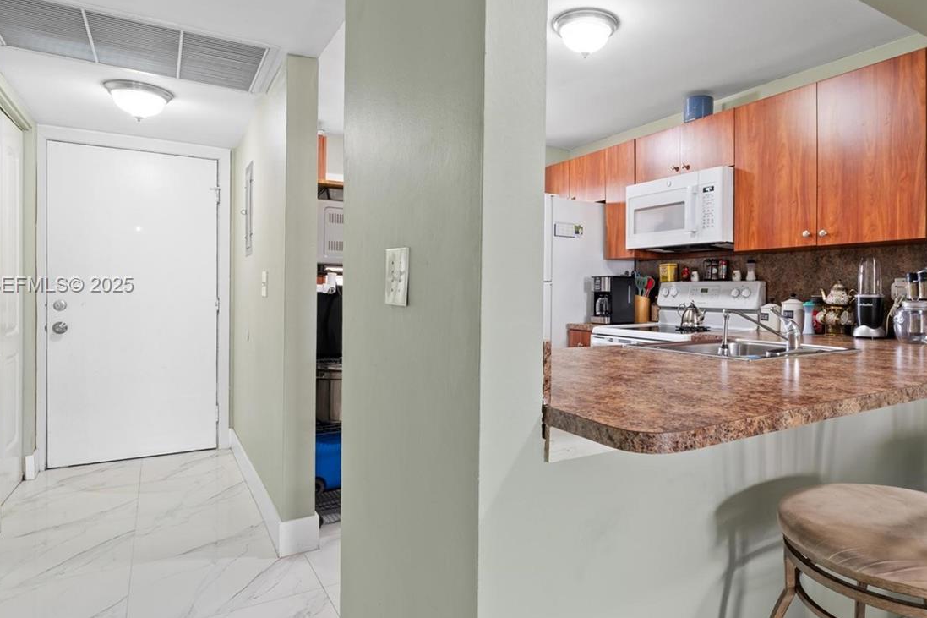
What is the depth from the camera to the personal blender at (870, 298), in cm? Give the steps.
Opposite edges: (871, 258), (869, 338)
True size across the line of sight ≈ 37.3 cm
Size in pixels = √((871 − 869)² + (338 − 258)²) = 80 px
Focal length ≈ 560 px
Distance from the camera = focal length × true size / size in pixels = 560 × 37.3 / 80 = 261.1 cm
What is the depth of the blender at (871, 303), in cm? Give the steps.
Opposite edges: (869, 258), (869, 338)
True size across the line of sight ≈ 37.4 cm
Size in pixels = 338 − 258 = 80 px
Distance from the camera = focal length × true size / size in pixels = 560 × 37.4 / 80 = 261.8 cm
